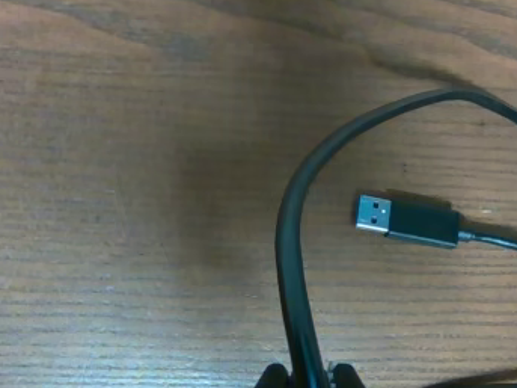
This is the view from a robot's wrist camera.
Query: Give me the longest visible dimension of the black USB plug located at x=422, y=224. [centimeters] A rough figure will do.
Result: Roughly 4 cm
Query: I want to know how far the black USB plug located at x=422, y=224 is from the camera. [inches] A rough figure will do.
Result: Roughly 7 in
